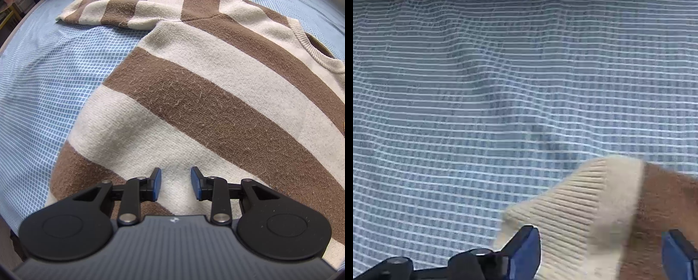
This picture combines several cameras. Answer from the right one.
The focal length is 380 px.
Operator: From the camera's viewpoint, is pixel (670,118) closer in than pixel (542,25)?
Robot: yes
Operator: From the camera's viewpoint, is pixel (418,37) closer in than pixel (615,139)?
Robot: no
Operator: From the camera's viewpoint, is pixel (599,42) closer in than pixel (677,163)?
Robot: no
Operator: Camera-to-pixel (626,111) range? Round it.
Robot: 0.30m
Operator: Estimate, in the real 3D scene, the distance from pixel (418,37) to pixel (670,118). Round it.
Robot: 0.27m
